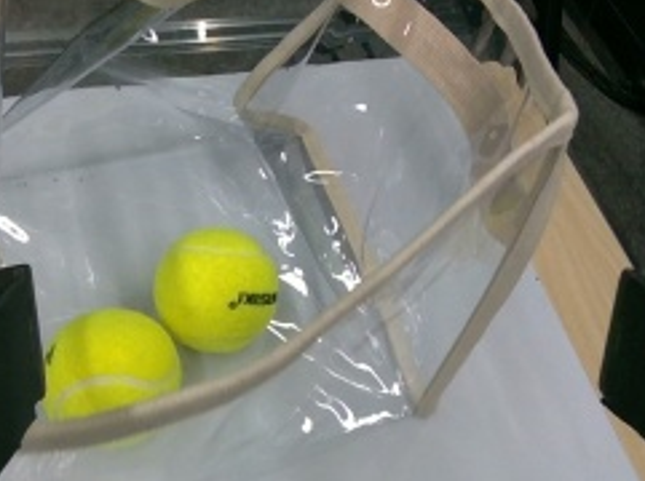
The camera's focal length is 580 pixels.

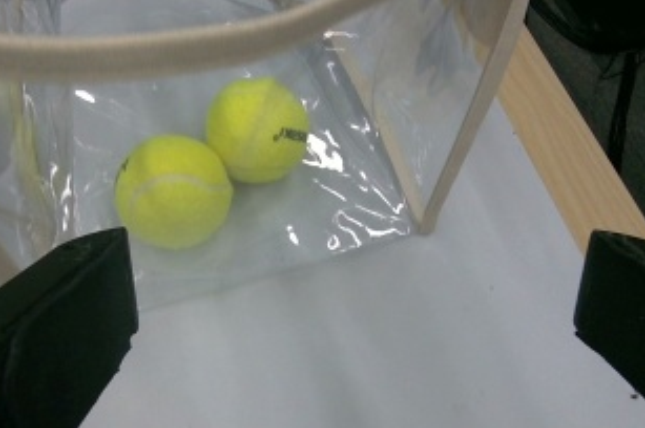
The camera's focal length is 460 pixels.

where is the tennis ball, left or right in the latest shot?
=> Left
